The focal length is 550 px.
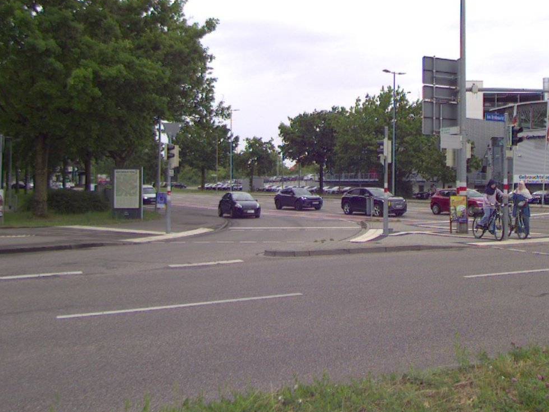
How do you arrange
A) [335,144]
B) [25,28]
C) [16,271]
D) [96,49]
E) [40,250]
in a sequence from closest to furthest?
[16,271] → [40,250] → [25,28] → [96,49] → [335,144]

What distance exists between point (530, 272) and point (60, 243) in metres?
11.1

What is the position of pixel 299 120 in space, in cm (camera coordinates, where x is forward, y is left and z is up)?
(7096, -326, 1064)

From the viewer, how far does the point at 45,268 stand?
958 centimetres

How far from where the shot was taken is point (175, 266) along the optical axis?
9.77 metres

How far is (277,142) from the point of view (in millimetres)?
73856

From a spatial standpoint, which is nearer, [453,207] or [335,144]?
[453,207]

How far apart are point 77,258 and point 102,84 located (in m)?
13.7

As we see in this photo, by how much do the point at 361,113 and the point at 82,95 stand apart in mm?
41284

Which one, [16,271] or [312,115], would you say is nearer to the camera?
[16,271]

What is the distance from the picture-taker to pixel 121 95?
24.3 m

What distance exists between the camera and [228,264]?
989cm

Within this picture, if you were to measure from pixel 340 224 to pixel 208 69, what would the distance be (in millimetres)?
21541

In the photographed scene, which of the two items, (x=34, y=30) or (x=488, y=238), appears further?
(x=34, y=30)

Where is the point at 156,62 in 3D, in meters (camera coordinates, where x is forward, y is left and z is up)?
(23.25, 4.91, 5.77)

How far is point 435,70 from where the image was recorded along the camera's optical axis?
2048 cm

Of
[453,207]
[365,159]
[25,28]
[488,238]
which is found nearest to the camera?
[488,238]

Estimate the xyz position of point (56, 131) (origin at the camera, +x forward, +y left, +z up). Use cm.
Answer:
(2551, 979, 325)

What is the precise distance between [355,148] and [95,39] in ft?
133

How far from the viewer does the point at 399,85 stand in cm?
6221

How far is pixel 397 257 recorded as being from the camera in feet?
35.0

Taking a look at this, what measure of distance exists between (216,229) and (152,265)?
404 inches

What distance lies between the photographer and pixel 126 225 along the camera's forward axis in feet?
67.2
